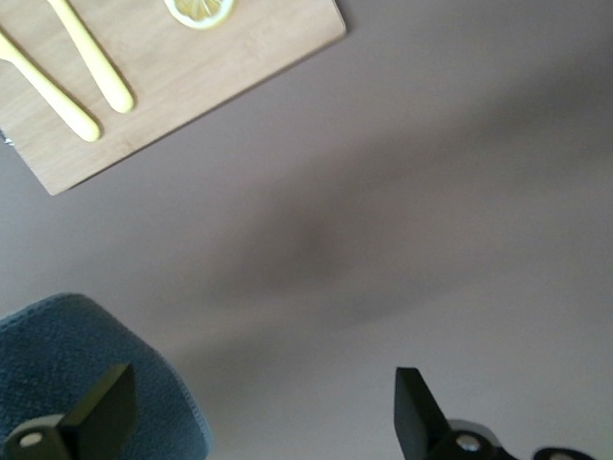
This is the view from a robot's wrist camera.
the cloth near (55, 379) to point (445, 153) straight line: 0.323m
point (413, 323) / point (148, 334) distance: 0.310m
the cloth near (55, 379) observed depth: 0.168m
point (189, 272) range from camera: 0.478m
